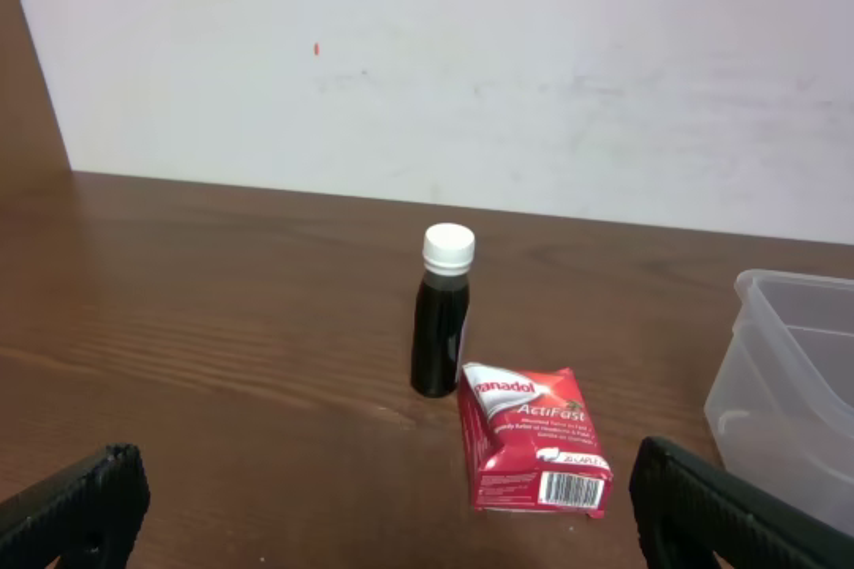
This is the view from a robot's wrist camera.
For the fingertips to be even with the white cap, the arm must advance 206 millimetres.
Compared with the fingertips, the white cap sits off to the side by 41 millimetres to the right.
